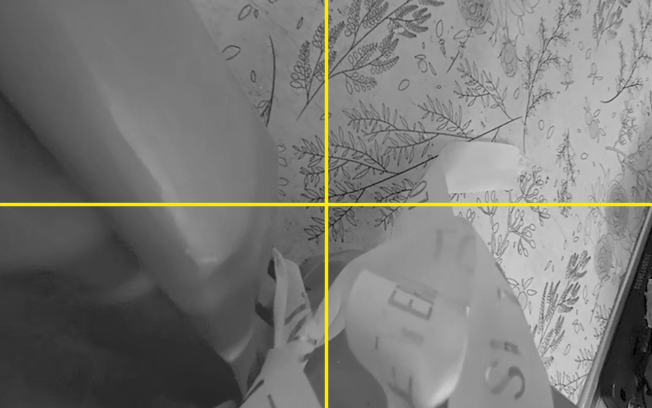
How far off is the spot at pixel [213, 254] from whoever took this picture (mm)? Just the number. 115
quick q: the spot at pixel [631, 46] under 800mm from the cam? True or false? True.
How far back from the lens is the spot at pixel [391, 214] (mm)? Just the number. 232
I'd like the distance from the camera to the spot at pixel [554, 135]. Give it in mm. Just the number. 308
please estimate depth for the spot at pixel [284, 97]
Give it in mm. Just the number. 201
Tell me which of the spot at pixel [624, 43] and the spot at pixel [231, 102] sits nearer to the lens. spot at pixel [231, 102]
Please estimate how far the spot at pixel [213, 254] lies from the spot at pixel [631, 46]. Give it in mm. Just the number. 401
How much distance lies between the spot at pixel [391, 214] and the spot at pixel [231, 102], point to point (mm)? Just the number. 122
